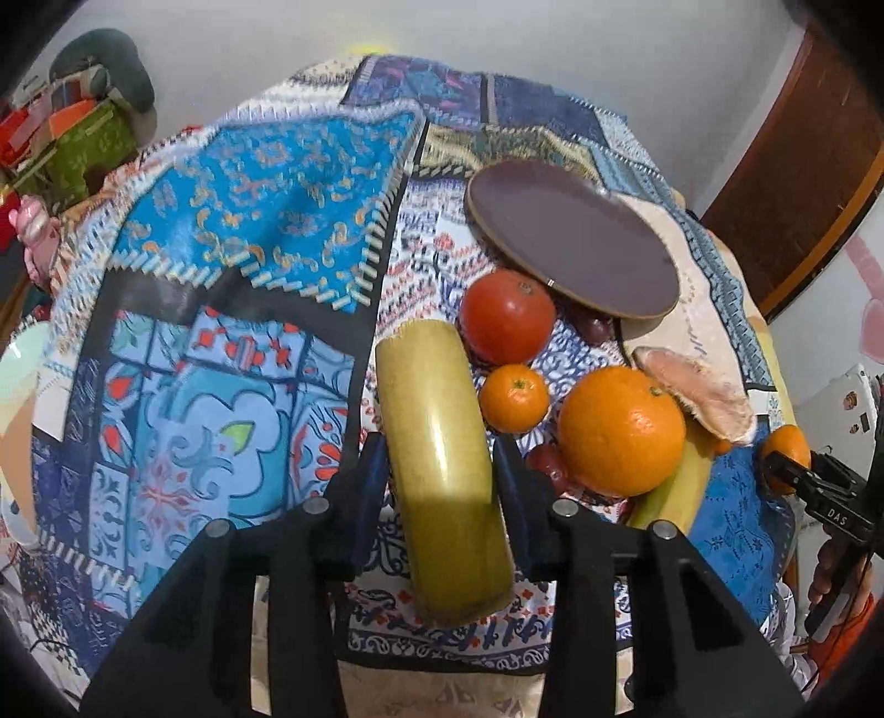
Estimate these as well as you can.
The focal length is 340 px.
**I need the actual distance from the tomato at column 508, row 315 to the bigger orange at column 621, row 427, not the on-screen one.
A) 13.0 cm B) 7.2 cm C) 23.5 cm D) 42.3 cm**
B)

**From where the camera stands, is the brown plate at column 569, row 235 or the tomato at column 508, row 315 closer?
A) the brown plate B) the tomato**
B)

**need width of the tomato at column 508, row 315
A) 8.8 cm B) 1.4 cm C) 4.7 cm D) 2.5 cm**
C)

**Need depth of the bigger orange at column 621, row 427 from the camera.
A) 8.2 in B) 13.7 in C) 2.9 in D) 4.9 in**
D)

